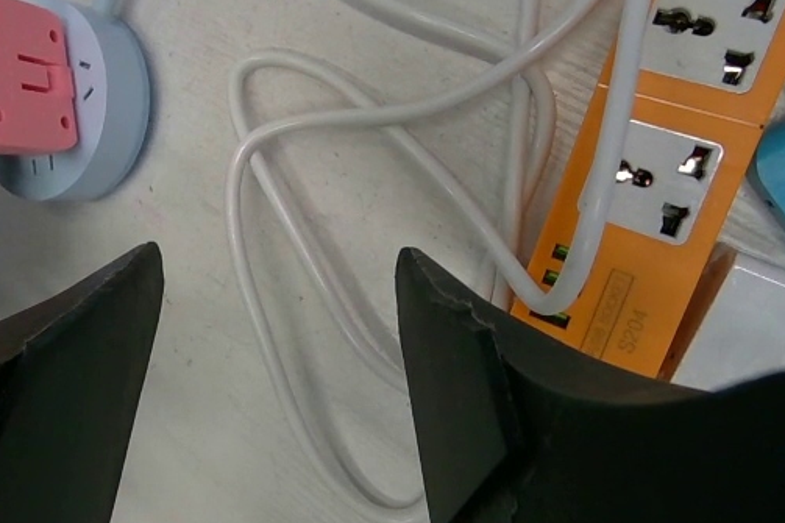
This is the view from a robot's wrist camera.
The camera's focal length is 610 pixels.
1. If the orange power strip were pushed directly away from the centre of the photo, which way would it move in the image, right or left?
Right.
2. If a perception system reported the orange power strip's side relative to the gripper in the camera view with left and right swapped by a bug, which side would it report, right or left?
Left.
